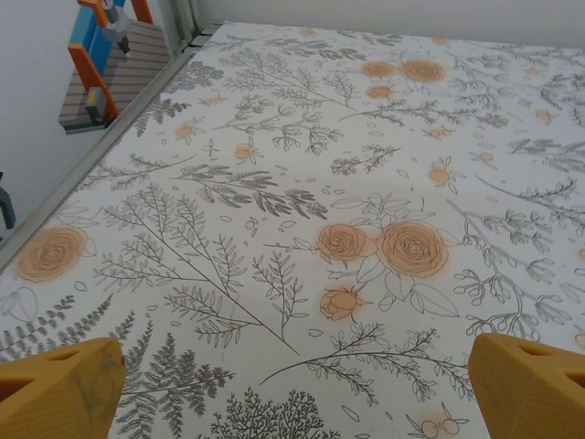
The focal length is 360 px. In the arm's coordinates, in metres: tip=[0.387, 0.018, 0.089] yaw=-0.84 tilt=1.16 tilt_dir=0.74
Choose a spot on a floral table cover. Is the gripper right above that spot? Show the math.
Floral table cover: at (332, 206)
Going straight down, the gripper lands at: (301, 423)
Offset right in the image ≈ 0.023 m
Offset up in the image ≈ 0.124 m
Image right, in the arm's axes = (cos(yaw), sin(yaw)) = (cos(-0.84), sin(-0.84)) = (0.667, -0.745)
Image up, in the arm's axes = (-sin(yaw), cos(yaw)) = (0.745, 0.667)
Move = offset right × image right + offset up × image up = 0.023 × (0.667, -0.745) + 0.124 × (0.745, 0.667) = (0.108, 0.066) m
Target = tip + move = (0.387, 0.018) + (0.108, 0.066) = (0.495, 0.084) m
Distance to move = √(0.108² + 0.066²) = 0.127 m
Lined up (within 0.02 m)? 0.127 ≥ 0.02, so no
